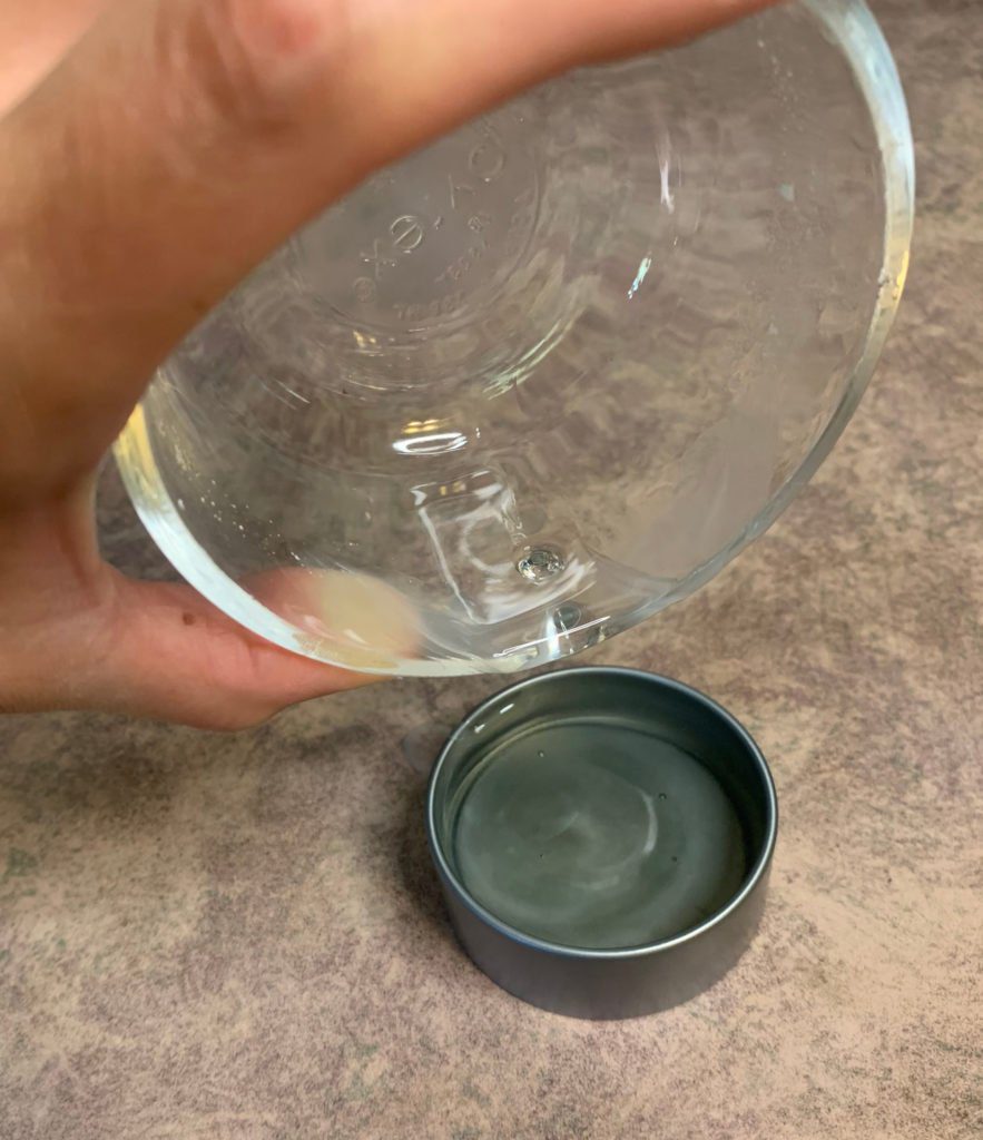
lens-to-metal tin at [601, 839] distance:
14.2 inches
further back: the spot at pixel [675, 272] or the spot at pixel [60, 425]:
The spot at pixel [675, 272]
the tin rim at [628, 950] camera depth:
12.6 inches
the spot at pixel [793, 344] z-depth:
11.9 inches
